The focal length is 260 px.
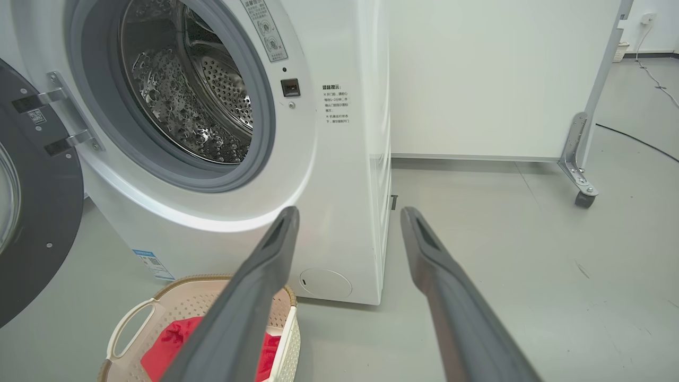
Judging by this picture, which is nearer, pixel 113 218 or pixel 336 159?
pixel 336 159

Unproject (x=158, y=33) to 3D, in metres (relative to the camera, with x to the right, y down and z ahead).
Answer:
(-0.398, -0.344, 0.561)

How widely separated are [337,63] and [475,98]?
2.190 ft

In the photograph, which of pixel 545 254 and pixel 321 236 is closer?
pixel 321 236

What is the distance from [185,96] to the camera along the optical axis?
2.173ft

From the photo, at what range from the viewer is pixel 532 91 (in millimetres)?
726

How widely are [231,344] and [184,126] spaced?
0.70 m

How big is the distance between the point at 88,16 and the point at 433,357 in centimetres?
73.6

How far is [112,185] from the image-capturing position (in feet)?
1.54

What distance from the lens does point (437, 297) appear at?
70 millimetres

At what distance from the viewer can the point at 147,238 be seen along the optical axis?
0.55m

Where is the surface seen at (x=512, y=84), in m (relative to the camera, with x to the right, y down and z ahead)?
(0.493, -0.298, 0.729)

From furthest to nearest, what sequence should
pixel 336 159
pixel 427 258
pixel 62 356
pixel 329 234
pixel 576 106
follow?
pixel 576 106
pixel 62 356
pixel 329 234
pixel 336 159
pixel 427 258

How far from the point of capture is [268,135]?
1.175 ft

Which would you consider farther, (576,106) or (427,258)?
(576,106)

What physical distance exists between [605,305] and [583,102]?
1.788 feet

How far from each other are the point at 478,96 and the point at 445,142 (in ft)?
0.56

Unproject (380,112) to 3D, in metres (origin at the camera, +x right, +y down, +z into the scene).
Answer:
(0.068, -0.124, 0.424)

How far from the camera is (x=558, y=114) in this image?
2.441ft

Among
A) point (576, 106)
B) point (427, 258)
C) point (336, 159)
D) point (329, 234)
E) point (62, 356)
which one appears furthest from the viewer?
point (576, 106)

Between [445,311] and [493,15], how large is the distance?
0.83 m

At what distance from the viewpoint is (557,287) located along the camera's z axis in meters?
0.54

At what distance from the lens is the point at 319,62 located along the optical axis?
276mm
